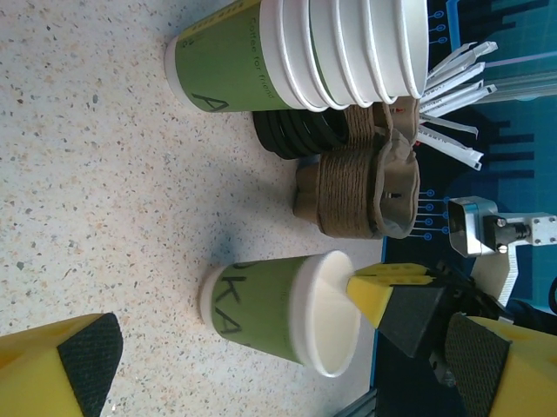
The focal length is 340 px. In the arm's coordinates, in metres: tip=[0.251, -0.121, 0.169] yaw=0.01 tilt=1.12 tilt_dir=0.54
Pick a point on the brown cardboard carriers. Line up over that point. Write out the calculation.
Brown cardboard carriers: pixel (357, 187)
Going straight down, the gripper lands at: (15, 273)
Gap right in the picture ≈ 0.271 m
Gap up in the picture ≈ 0.057 m
Picture right, in the arm's axes = (cos(yaw), sin(yaw)) = (cos(0.01), sin(0.01)) = (1.000, 0.010)
Picture up, in the arm's axes = (-sin(yaw), cos(yaw)) = (-0.010, 1.000)
Move = gap right · picture right + gap up · picture up = 0.271 · (1.000, 0.010) + 0.057 · (-0.010, 1.000) = (0.270, 0.060) m
Target = tip + move = (0.251, -0.121) + (0.270, 0.060) = (0.521, -0.061) m
Length of the move = √(0.270² + 0.060²) = 0.277 m
Lined up to begin with (within 0.02 m)? 0.277 ≥ 0.02, so no
